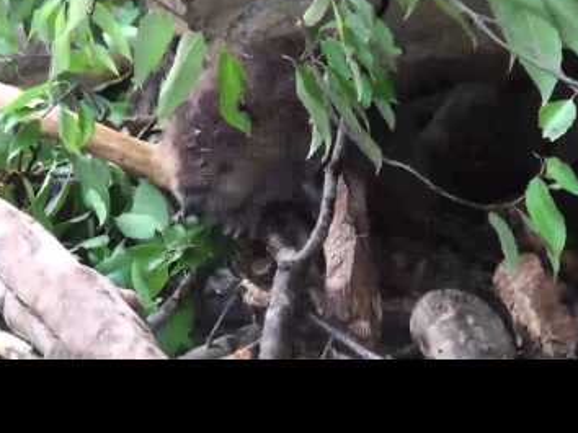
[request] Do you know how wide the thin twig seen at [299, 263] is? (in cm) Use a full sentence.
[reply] A grasp on the thin twig seen at [299, 263] requires a jaw opening of about 3.6 centimeters.
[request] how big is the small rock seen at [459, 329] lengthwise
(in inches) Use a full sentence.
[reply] In the real world, the longest dimension of the small rock seen at [459, 329] is about 4.5 inches.
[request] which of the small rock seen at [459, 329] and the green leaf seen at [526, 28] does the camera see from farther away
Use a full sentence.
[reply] In terms of distance to the camera, between the small rock seen at [459, 329] and the green leaf seen at [526, 28] the larger belongs to the small rock.
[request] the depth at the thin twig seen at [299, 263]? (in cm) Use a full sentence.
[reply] The thin twig seen at [299, 263] has a depth from the camera of 150.4 centimeters.
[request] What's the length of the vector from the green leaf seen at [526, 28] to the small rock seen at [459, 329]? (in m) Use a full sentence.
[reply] Between the green leaf seen at [526, 28] and the small rock seen at [459, 329], the distance is 0.365 meters.
